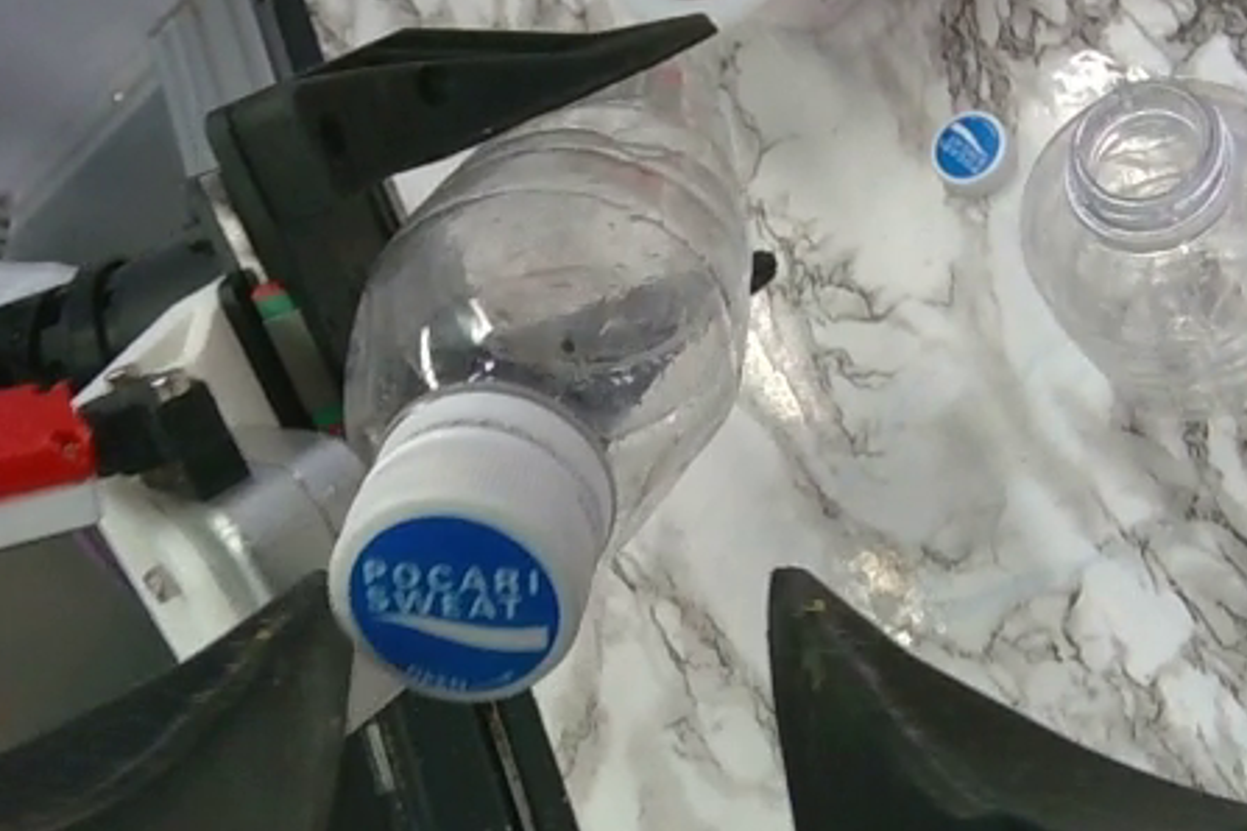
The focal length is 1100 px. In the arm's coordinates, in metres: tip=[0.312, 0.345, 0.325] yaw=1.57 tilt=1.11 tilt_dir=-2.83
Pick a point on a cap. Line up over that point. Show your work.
Cap: pixel (475, 531)
Where the gripper would land: (559, 591)
Gap right in the picture ~ 0.010 m (measured parallel to the ground, though from here the point appears left of the landing spot)
Gap up in the picture ~ 0.006 m
Picture right, in the arm's axes = (cos(yaw), sin(yaw)) = (cos(1.57), sin(1.57)) = (0.001, 1.000)
Picture up, in the arm's axes = (-sin(yaw), cos(yaw)) = (-1.000, 0.001)
Move = gap right * picture right + gap up * picture up = 0.010 * (0.001, 1.000) + 0.006 * (-1.000, 0.001) = (-0.006, 0.010) m
New position = tip + move = (0.312, 0.345) + (-0.006, 0.010) = (0.306, 0.355) m
Distance to move = sqrt((-0.006)**2 + 0.010**2) = 0.012 m
Lined up before the move (within 0.02 m)? 0.012 < 0.02, so yes
